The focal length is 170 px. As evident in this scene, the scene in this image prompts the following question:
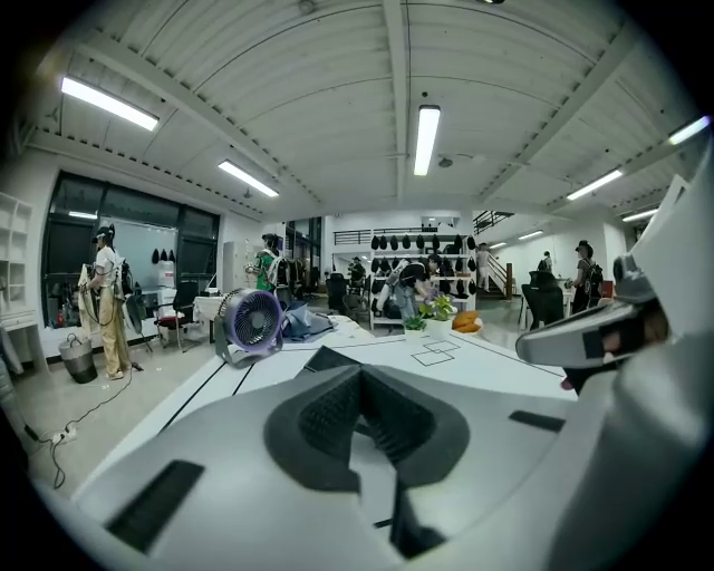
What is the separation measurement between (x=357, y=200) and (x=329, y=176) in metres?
1.070

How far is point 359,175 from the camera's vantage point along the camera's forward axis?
2.790 metres

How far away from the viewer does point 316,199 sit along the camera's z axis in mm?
3690

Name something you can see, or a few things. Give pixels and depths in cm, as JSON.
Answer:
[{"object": "purple desk fan", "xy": [251, 322], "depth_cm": 37.4}]

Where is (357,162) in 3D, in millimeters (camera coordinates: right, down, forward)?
(-4, -2011, 2396)

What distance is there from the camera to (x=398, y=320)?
3304 mm

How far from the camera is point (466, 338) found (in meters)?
0.512

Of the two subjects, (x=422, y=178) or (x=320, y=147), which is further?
(x=422, y=178)

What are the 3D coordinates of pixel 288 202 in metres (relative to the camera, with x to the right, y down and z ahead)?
(-1.695, -2.039, 3.725)

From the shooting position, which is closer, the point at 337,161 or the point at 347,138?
the point at 347,138

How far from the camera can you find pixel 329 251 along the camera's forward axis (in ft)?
17.877

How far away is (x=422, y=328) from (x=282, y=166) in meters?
3.199

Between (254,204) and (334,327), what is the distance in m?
4.189

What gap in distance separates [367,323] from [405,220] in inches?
139.30

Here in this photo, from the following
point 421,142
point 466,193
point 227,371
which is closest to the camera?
point 227,371

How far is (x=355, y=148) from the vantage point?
2080mm

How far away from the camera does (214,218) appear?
3.129 metres

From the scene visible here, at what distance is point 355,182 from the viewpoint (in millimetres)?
3013
